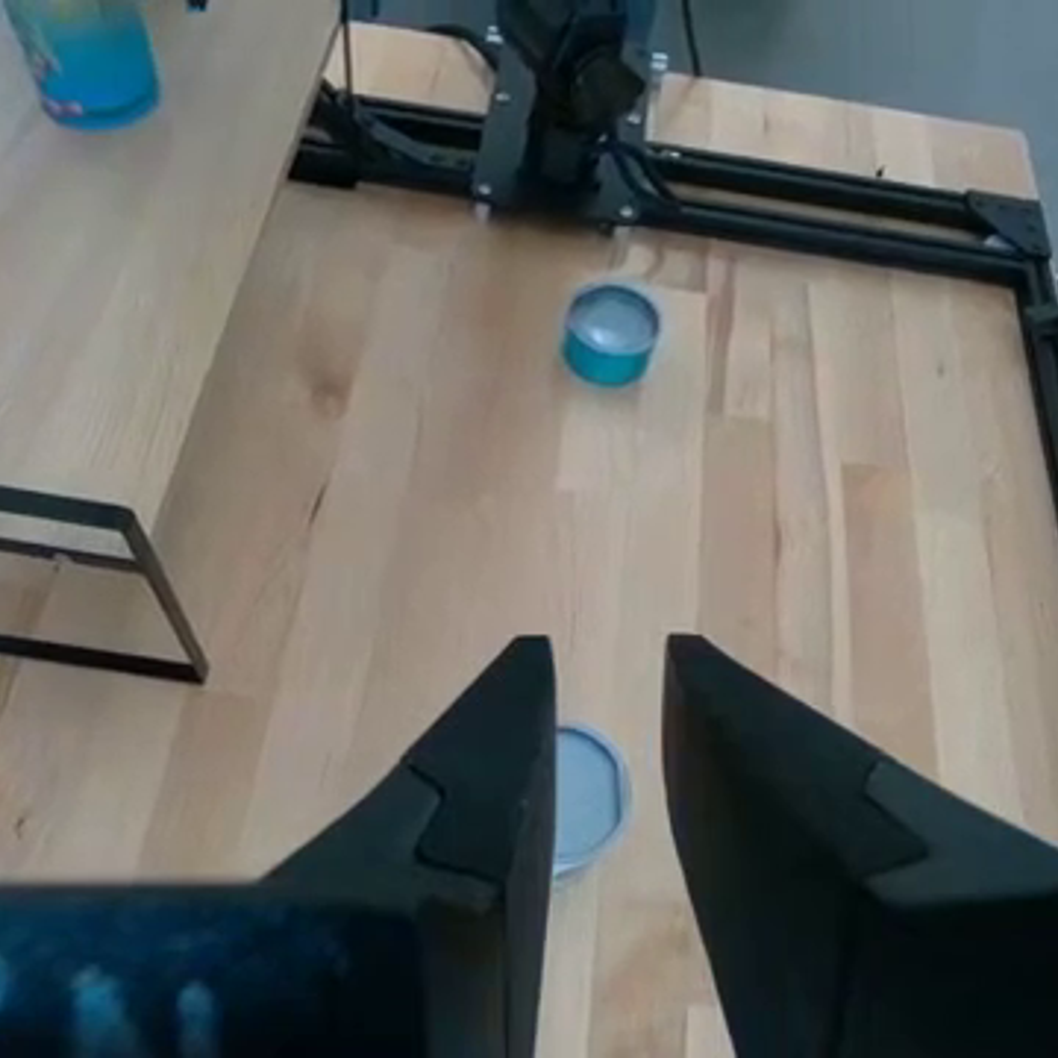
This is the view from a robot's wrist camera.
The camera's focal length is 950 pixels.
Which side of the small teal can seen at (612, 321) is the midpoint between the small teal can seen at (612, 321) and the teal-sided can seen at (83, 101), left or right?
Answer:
left
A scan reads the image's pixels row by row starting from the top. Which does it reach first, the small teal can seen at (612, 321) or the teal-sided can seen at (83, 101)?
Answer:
the teal-sided can
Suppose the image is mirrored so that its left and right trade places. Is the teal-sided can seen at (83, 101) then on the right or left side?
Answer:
right
